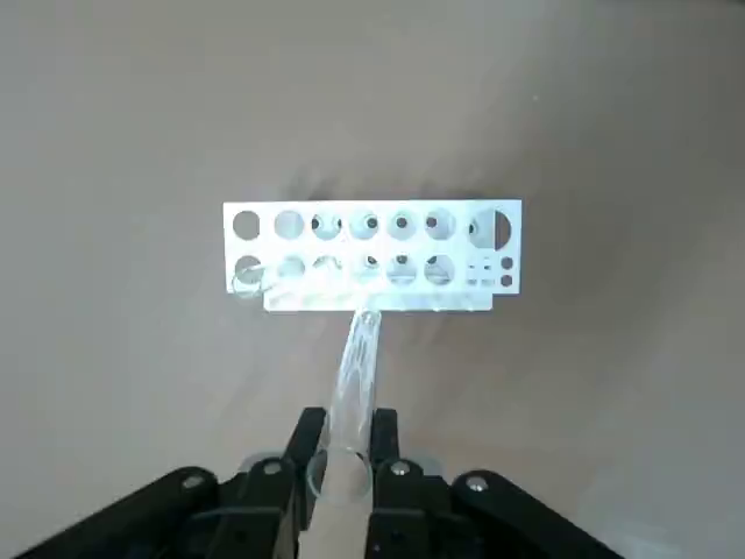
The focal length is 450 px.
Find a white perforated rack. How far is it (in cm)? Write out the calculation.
Location: (408, 255)
Edges: (225, 255), (519, 255)
Size in pixels = 519 - 225 = 294 px
Physical size: about 22.2 cm
Depth = focal length * physical size / size in pixels = 450 * 22.2 / 294 = 34.0 cm
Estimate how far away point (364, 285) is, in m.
0.343
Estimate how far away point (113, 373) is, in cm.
46.7
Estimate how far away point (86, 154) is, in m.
0.437
